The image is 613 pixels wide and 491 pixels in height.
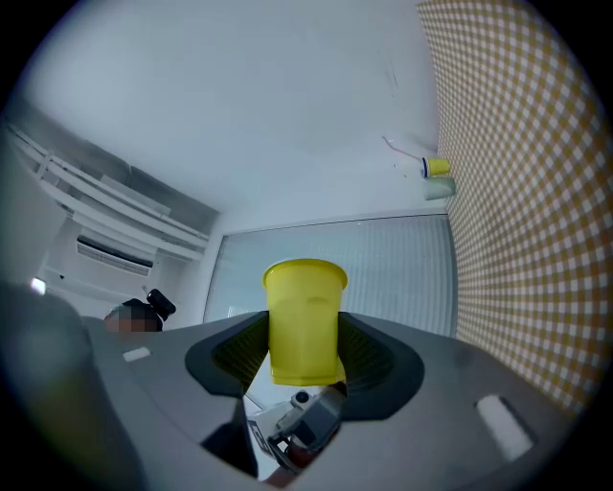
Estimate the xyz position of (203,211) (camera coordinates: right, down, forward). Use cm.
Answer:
(-127.9, -38.6, 158.0)

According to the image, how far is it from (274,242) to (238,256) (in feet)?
1.272

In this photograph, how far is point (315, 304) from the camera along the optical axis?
9.0 cm

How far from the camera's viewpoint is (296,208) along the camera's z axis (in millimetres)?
855

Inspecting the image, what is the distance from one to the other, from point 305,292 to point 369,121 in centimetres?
64.4

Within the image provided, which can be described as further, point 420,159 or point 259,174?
point 259,174

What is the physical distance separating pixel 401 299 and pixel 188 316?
2040 mm

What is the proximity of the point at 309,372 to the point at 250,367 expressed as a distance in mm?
36

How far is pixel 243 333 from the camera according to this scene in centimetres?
6.6

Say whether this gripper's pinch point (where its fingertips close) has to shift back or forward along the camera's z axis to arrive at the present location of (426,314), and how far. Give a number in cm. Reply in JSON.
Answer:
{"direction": "forward", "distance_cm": 27.8}

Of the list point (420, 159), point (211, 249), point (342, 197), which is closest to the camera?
point (420, 159)

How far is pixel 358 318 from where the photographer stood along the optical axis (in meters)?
0.080

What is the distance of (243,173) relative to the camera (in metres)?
0.851

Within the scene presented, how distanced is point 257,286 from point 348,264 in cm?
57.4

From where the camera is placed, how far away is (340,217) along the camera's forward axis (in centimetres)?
67.8

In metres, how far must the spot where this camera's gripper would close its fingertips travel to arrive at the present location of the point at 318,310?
0.025

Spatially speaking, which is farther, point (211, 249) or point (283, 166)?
point (211, 249)

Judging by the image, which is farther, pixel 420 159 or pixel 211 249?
pixel 211 249

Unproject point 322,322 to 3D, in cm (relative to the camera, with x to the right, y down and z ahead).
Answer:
(1.1, 5.1, 8.5)

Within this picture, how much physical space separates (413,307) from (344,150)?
2.310ft

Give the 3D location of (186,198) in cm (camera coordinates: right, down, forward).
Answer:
(-132.9, -49.3, 131.1)

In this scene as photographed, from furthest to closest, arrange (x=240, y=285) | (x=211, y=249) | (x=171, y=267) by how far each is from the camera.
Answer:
(x=171, y=267) → (x=211, y=249) → (x=240, y=285)

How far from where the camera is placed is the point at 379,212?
0.578 m

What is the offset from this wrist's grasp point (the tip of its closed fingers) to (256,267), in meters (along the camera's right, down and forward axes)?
(-0.318, 0.111, 0.814)

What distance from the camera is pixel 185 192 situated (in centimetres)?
118.5

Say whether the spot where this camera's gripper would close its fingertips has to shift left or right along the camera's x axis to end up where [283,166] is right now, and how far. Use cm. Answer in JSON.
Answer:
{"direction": "left", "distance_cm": 11.4}

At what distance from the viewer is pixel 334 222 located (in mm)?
696
